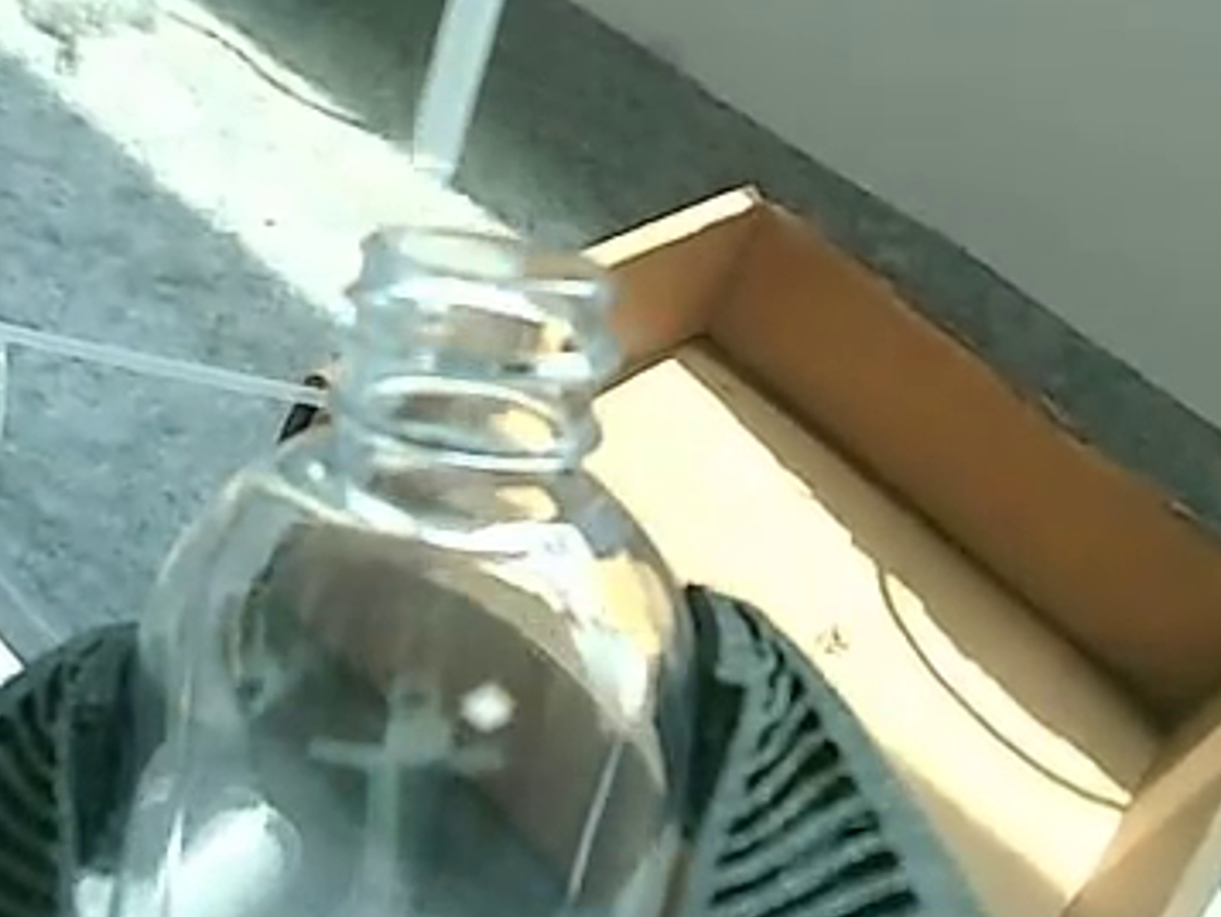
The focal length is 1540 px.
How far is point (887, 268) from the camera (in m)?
0.435
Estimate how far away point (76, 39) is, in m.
0.375
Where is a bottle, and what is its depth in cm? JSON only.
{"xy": [418, 634], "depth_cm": 10.6}
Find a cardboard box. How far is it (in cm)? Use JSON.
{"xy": [1085, 682], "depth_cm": 32.9}
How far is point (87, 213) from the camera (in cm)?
32.8
